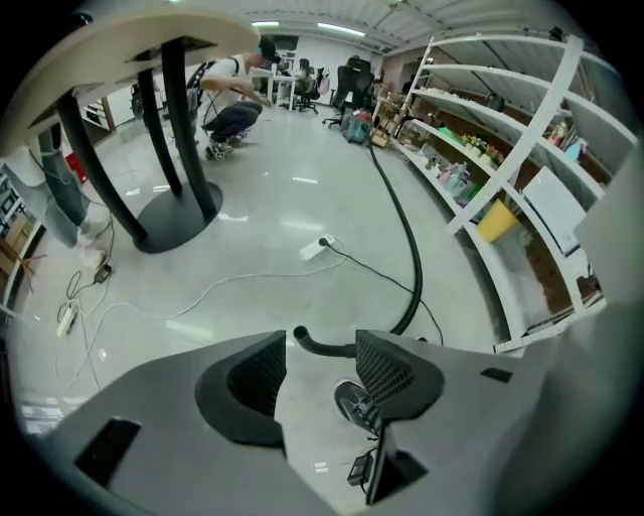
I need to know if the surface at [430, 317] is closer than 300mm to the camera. No
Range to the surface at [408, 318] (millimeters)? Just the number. 567
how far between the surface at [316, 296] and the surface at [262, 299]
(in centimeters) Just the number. 20.6
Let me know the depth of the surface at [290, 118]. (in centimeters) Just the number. 216.9
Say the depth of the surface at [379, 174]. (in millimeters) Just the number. 1348
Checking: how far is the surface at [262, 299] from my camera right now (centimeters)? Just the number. 52.9
